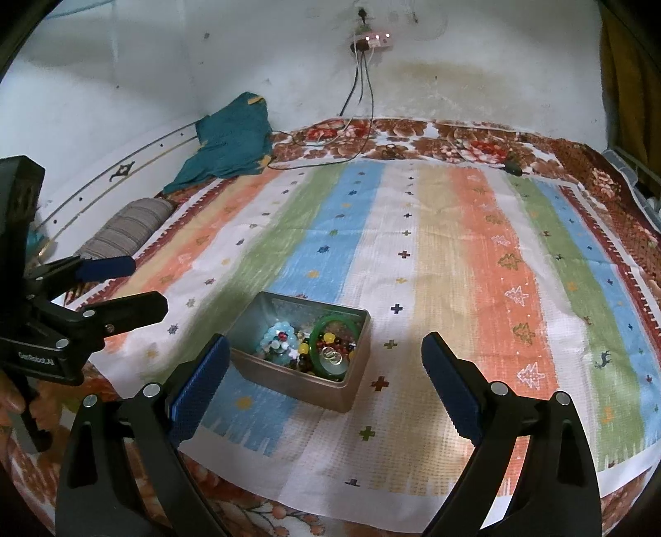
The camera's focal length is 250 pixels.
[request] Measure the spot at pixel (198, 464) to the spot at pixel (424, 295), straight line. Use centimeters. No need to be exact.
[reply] roughly 36 centimeters
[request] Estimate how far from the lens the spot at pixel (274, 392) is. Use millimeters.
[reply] roughly 261 millimeters
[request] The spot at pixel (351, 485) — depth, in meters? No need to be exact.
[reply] roughly 0.17 meters
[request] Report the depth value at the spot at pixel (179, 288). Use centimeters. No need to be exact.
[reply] roughly 43 centimeters
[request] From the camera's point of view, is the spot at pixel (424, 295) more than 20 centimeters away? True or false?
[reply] true
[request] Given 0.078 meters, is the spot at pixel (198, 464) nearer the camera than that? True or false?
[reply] false
